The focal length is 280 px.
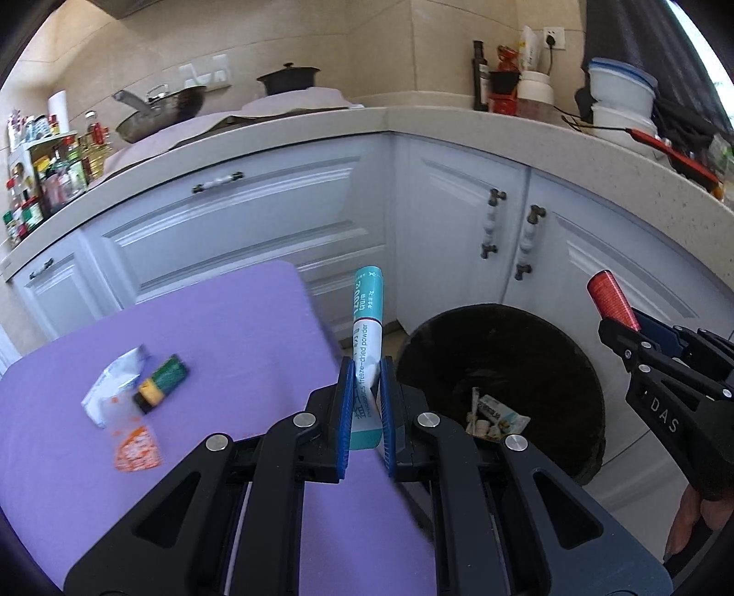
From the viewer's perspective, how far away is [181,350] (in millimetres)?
239

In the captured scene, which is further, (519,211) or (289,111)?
(289,111)

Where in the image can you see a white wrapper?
(117, 378)

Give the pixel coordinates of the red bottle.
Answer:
(613,300)

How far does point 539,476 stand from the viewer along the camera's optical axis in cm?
5.0

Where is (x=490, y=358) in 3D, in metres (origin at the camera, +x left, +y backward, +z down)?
(-0.187, -0.400, 0.095)

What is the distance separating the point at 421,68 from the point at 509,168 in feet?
1.60

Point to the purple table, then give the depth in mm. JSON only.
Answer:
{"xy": [206, 330], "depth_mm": 260}

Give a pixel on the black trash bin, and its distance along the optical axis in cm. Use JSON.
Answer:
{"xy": [564, 361], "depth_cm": 31.5}

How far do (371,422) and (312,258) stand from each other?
2.127ft

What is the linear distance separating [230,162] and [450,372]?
57.4 cm

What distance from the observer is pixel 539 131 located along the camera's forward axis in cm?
24.4

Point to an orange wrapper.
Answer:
(137, 447)

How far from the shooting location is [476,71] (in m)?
0.57

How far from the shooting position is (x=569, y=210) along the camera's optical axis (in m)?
0.28

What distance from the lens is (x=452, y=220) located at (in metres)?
0.52

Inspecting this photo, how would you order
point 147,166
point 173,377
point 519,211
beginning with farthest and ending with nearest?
1. point 147,166
2. point 519,211
3. point 173,377

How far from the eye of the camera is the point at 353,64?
2.795 feet

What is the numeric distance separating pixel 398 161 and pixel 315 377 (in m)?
0.58

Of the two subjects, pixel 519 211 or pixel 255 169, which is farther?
pixel 255 169

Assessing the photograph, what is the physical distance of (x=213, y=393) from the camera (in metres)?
0.20

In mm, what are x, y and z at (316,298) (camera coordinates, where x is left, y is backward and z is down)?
(149, -797, 4)
